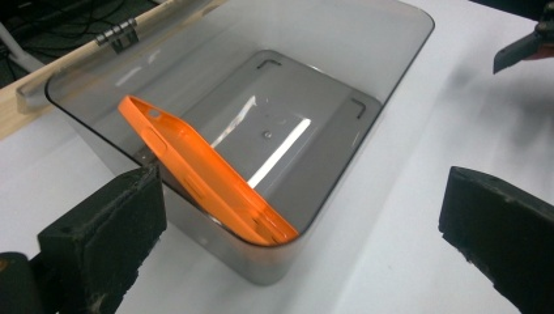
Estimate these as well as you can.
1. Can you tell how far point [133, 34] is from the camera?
It's 0.197m away.
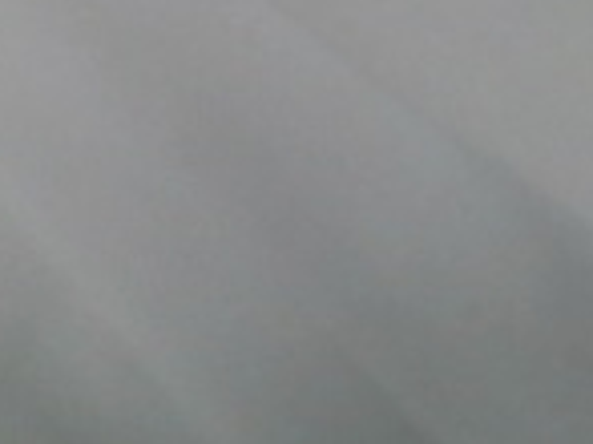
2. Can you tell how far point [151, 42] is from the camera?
It's 0.166m away.
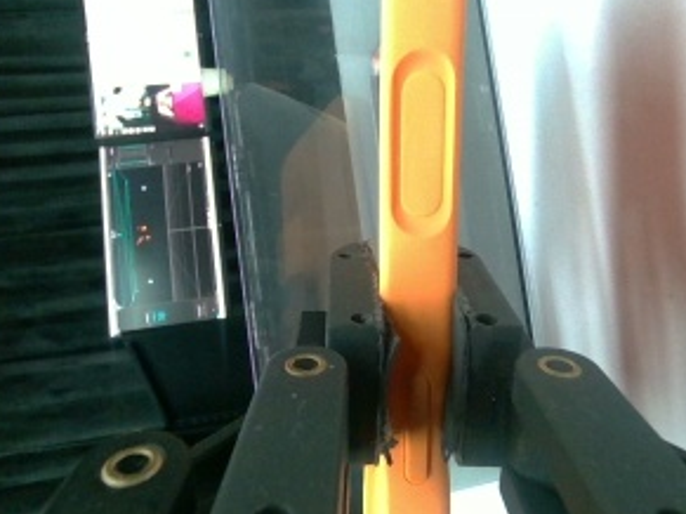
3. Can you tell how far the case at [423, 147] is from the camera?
It's 0.082m away.
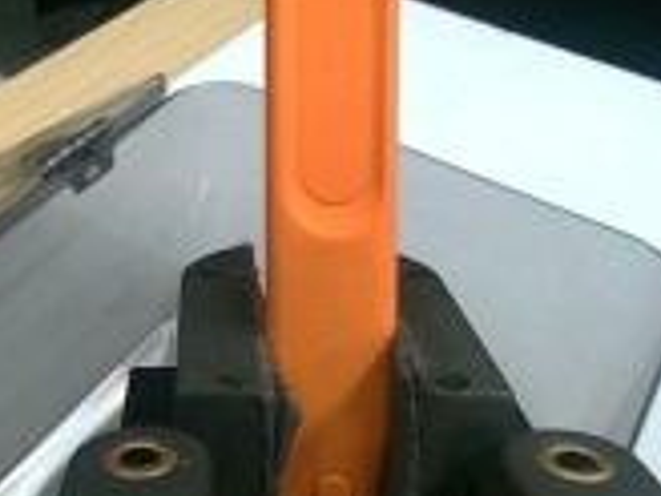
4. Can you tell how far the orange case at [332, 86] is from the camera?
It's 0.085m away.
